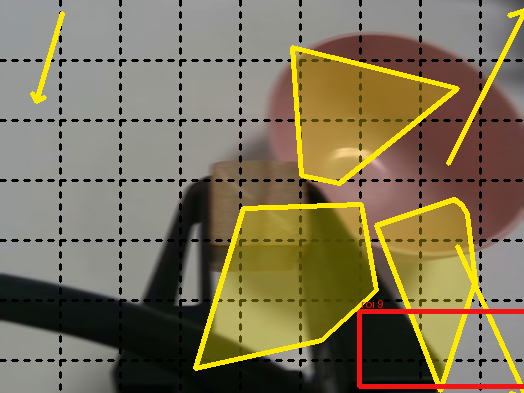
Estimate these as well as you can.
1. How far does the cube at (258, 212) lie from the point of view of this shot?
4.9 in from the camera.
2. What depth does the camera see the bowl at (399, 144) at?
About 11.4 in.
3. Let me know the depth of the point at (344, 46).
Its depth is about 9.9 in.
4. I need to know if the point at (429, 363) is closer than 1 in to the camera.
no
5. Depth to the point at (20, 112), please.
Around 11.1 in.
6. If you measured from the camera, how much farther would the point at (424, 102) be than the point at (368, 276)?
Approximately 6.7 in.
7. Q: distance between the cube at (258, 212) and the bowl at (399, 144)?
Close to 7.7 in.
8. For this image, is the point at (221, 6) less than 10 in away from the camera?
no
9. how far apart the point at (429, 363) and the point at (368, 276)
Approximately 1.0 in.
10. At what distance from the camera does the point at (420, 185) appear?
Looks like 11.0 in.
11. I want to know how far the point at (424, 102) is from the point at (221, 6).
About 8.1 in apart.
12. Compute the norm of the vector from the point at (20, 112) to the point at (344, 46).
approx 9.7 in
